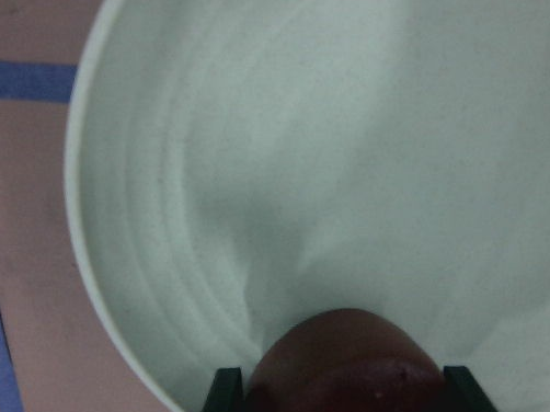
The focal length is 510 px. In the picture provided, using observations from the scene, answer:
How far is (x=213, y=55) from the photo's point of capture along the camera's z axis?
12.3cm

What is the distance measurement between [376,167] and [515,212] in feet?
0.14

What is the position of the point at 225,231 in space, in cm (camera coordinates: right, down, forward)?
(-1.4, 0.7, 14.8)

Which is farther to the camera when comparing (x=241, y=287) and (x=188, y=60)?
(x=241, y=287)

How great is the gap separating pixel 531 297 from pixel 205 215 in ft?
0.34

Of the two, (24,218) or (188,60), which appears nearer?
(188,60)

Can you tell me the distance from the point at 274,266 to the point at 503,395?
0.09 meters

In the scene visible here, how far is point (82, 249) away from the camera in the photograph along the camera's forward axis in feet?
0.42

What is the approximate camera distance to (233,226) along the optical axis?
0.484 ft

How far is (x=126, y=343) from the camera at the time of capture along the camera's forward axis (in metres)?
0.14

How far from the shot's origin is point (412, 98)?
127mm

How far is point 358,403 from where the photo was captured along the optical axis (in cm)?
13.0

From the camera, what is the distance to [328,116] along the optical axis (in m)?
0.13

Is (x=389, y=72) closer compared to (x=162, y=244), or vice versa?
(x=389, y=72)

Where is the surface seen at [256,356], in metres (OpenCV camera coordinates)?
(-0.006, 0.049, 0.166)

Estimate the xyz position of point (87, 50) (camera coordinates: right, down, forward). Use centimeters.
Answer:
(-3.9, -3.2, 10.7)

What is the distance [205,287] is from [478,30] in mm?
103

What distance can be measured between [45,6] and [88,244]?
0.198 ft

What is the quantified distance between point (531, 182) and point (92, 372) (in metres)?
0.16

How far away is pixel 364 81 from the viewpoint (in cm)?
12.6

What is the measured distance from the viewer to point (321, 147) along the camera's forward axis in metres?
0.14
